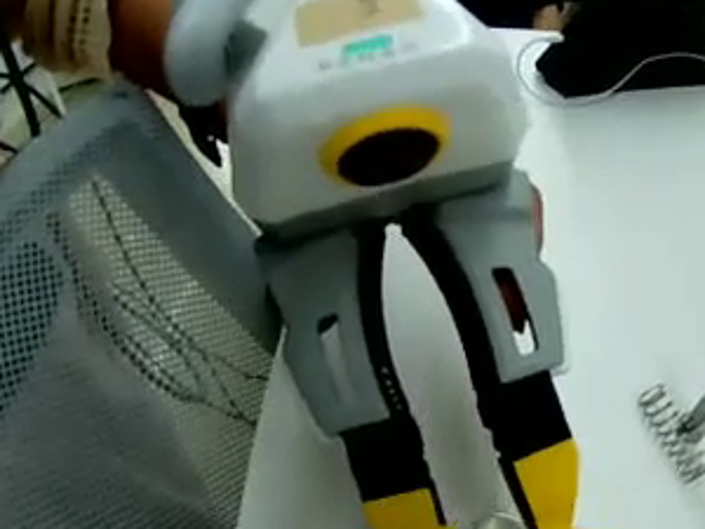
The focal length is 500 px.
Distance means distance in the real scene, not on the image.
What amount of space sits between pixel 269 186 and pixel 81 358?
0.636 feet

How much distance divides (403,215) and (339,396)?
0.06 m

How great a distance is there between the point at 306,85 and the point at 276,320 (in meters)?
0.22

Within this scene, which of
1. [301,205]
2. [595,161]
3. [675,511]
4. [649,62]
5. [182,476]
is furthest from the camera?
[649,62]

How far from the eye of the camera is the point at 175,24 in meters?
0.10

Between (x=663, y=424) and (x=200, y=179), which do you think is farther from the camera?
(x=200, y=179)

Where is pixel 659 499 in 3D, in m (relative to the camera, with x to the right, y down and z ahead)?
(0.131, 0.107, 0.172)

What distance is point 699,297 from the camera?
245 millimetres

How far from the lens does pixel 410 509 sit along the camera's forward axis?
0.13m

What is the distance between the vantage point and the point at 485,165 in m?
0.12

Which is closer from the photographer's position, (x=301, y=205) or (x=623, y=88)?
(x=301, y=205)

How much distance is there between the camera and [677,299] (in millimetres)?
248

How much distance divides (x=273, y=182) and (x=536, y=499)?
11.1 cm

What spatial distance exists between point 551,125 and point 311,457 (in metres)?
0.34

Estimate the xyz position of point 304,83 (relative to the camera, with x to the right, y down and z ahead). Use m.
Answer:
(-0.010, -0.033, 0.088)

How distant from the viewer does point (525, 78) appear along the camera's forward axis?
18.70 inches

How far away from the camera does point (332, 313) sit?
5.66 inches

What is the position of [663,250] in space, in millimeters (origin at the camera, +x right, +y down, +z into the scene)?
(201, -12, 277)

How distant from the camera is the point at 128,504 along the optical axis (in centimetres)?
23.2

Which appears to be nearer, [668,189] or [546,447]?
[546,447]

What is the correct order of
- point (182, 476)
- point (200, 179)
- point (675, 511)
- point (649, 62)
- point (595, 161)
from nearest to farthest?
point (675, 511)
point (200, 179)
point (182, 476)
point (595, 161)
point (649, 62)

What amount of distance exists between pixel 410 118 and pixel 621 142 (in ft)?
1.19

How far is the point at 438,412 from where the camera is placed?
22.8 centimetres
